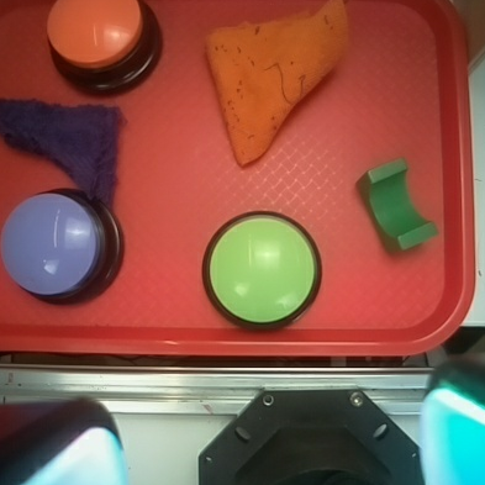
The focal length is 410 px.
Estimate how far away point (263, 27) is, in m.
0.291
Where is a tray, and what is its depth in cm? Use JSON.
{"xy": [418, 326], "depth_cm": 30.0}
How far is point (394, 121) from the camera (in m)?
0.309
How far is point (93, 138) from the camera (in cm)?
29.6
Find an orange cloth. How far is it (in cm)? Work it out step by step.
Pixel: (268, 70)
Endpoints: (218, 101), (338, 63)
Size in the image = √((338 − 218)² + (101 − 63)²) = 126 px
Physical size ≈ 9.0 cm
Distance = focal length × physical size / size in the image = 410 × 9.0 / 126 = 29.3 cm
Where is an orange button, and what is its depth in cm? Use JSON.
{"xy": [100, 27], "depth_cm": 27.8}
